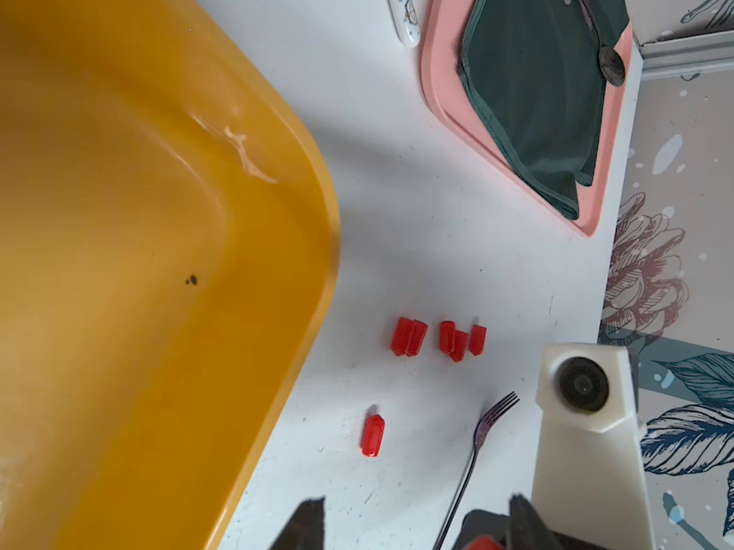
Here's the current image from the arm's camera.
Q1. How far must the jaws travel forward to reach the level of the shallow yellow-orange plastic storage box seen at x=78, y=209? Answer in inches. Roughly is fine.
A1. 3 in from the fingertips.

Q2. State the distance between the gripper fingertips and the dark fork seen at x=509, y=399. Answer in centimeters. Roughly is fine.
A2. Around 35 cm to the dark fork seen at x=509, y=399.

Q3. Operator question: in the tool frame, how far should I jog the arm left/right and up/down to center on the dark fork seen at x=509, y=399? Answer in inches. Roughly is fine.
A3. The in-plane displacement from the gripper axis to the dark fork seen at x=509, y=399 amounts to 4 in to the right and 8 in down.

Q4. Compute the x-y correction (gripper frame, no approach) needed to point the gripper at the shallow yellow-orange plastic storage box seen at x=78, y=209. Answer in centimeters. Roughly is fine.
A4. The sideways and vertical offset from the gripper's axis to the shallow yellow-orange plastic storage box seen at x=78, y=209 is 12 cm to the left and 4 cm up.

